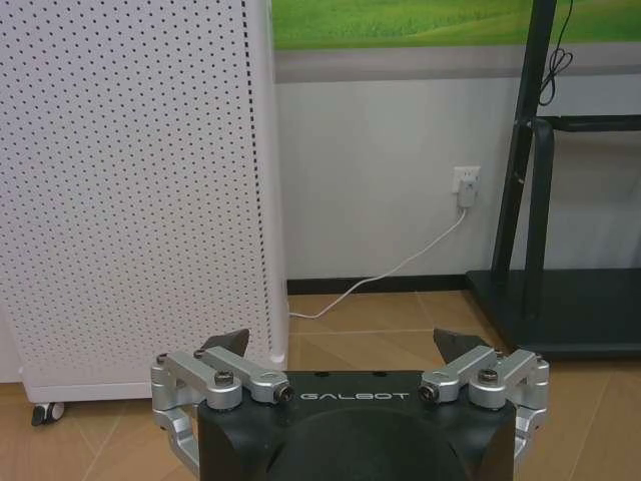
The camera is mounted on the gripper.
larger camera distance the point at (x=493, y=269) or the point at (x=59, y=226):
The point at (x=493, y=269)
